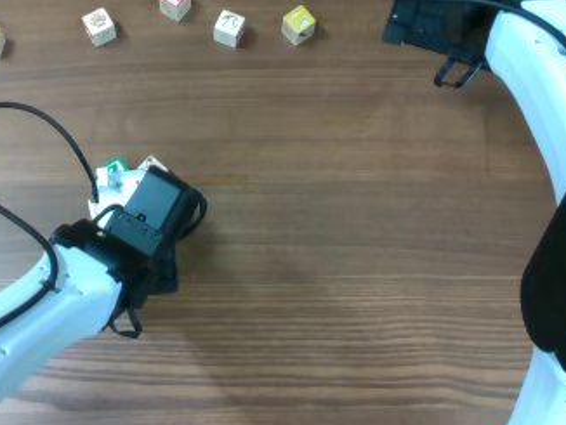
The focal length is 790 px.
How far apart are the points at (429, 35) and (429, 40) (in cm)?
0.5
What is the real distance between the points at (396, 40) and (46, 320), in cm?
49.3
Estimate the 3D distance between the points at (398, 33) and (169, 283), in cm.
35.0
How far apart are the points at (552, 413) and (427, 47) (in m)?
0.383
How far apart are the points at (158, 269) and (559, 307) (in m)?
0.411
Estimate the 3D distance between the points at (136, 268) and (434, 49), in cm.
39.2
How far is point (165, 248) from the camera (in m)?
0.810
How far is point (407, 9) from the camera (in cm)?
81.0
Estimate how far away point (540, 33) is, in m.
0.567
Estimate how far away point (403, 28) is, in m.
0.819
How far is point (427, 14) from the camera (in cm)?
78.9
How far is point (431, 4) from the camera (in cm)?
78.7
